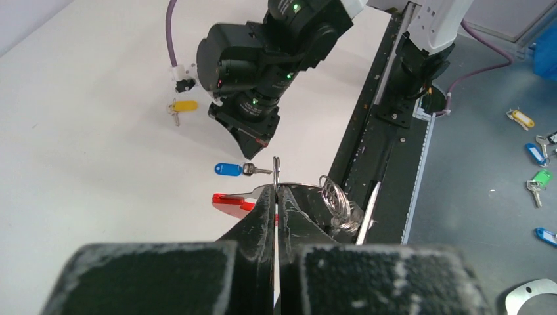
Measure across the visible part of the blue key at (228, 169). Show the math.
Physical span ≈ 4.8 cm
Edge pixels: (215, 168), (241, 171)
Apparent span = √((241 − 215)² + (171 − 168)²) = 26 px
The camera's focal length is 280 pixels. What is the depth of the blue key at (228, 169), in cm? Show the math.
Distance = focal length × physical span / apparent span = 280 × 4.8 / 26 = 51.7 cm
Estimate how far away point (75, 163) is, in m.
0.489
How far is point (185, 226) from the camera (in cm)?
45.7
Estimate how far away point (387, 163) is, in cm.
53.3
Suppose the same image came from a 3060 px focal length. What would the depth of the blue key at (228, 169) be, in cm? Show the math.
Distance = focal length × physical span / apparent span = 3060 × 4.8 / 26 = 564.9 cm
